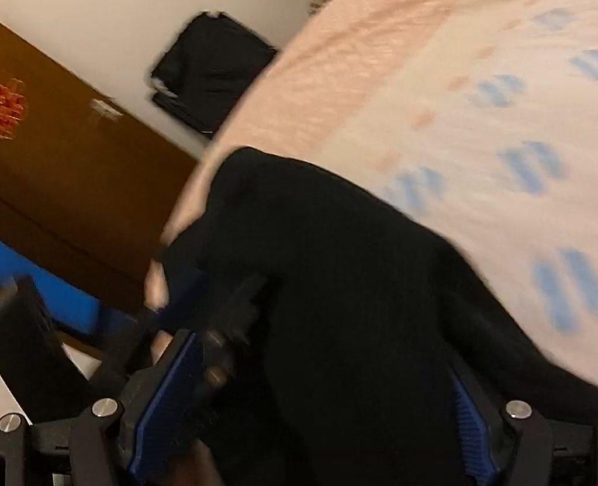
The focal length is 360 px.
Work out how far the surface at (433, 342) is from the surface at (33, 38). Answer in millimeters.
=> 2240 millimeters
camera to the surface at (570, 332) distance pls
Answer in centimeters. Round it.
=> 9 centimeters
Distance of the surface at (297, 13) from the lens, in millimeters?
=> 1772 millimeters
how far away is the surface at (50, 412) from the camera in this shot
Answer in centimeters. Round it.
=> 14 centimeters
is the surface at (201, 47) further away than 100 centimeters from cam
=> yes
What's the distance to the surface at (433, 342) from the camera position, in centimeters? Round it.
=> 11 centimeters
